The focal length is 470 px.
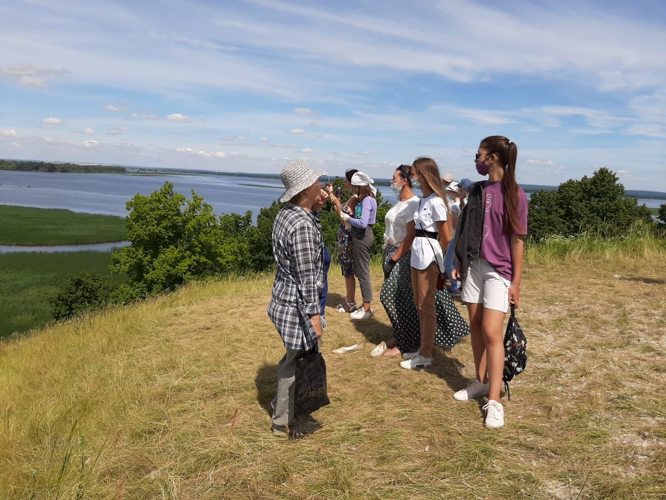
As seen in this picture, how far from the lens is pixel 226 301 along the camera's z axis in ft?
26.1

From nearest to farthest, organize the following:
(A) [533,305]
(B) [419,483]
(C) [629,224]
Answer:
(B) [419,483]
(A) [533,305]
(C) [629,224]

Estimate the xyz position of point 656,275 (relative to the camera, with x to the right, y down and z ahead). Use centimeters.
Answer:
(543, 42, 796)

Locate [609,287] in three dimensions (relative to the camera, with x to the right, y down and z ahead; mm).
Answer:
(4220, 569, 7262)

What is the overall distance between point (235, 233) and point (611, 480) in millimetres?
30511

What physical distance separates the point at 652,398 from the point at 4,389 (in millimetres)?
6173

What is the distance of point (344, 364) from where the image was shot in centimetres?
477

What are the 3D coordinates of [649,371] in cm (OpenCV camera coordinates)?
(275, 105, 412)

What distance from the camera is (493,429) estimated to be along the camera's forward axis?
10.7 ft

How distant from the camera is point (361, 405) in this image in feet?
12.6

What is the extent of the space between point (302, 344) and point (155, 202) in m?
21.5

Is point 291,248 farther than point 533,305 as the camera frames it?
No

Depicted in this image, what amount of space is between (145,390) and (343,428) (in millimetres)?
2014

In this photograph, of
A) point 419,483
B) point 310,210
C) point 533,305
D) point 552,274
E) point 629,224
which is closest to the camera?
point 419,483

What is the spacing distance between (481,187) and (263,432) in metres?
2.35

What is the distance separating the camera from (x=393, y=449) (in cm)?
309

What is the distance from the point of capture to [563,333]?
532 cm

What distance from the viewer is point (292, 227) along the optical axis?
9.82 feet

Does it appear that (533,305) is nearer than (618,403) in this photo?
No

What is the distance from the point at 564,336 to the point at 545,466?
9.10ft

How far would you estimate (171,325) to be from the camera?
6676mm

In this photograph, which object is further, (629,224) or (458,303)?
(629,224)

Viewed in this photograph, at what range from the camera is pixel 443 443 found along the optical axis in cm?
315
